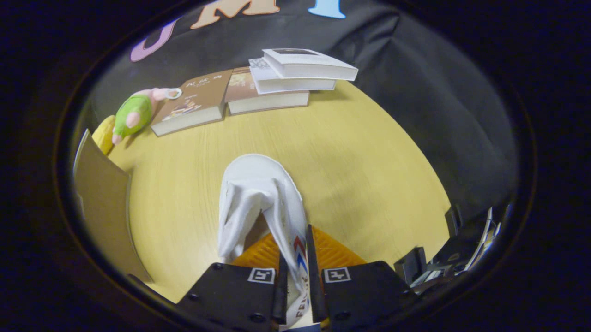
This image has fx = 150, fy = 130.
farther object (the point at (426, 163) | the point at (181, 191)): the point at (426, 163)
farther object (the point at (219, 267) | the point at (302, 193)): the point at (302, 193)
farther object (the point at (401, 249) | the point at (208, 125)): the point at (208, 125)
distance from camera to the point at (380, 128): 294 mm
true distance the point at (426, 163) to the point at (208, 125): 471 mm
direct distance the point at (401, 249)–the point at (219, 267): 233 mm
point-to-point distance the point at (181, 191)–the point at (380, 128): 407 mm
